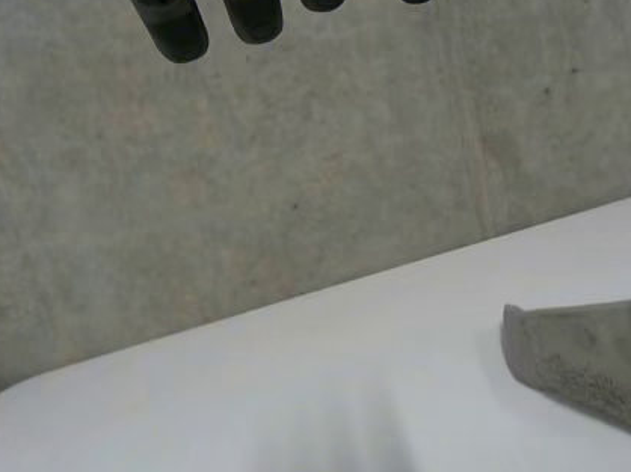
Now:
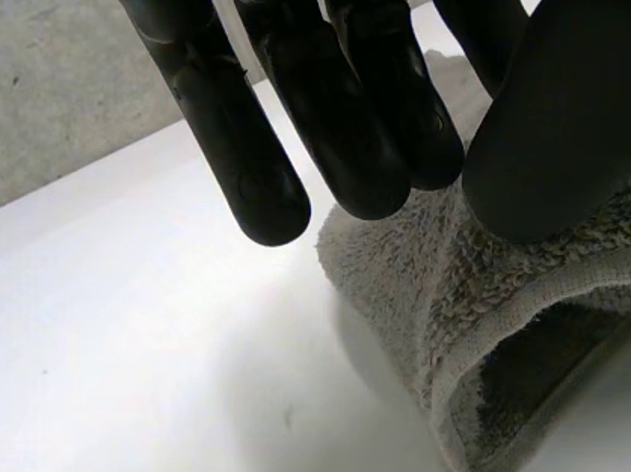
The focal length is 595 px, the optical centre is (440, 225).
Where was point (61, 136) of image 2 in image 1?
[314, 258]
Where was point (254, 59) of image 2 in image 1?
[493, 217]
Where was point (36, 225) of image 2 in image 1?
[281, 342]
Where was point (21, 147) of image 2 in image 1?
[282, 262]
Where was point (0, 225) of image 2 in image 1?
[250, 331]
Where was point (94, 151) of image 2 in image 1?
[337, 276]
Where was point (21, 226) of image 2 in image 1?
[268, 339]
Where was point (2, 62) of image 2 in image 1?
[290, 191]
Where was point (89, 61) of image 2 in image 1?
[356, 199]
